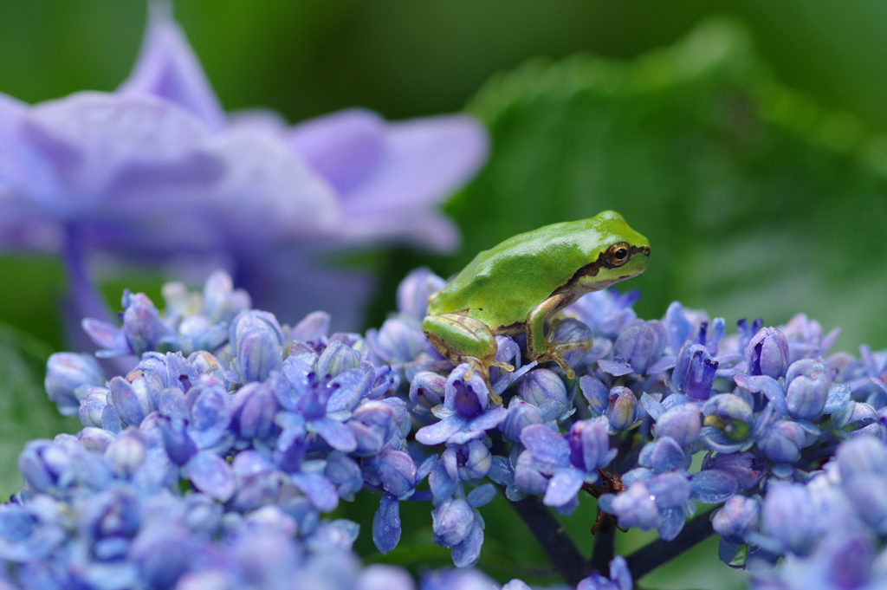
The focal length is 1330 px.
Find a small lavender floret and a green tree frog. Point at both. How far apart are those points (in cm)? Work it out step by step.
Small lavender floret: pixel (71, 379), depth ~ 11.6 cm
Green tree frog: pixel (530, 289), depth ~ 12.0 cm
Difference in the image plane ~ 4.1 cm
Depth difference = 12.0 - 11.6 = 0.4 cm
Total distance = sqrt(difference in the image plane**2 + depth difference**2) = sqrt(4.1**2 + 0.4**2) = 4.1 cm
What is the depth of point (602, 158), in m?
0.18
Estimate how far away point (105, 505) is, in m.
0.09
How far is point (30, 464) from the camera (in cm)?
9.7
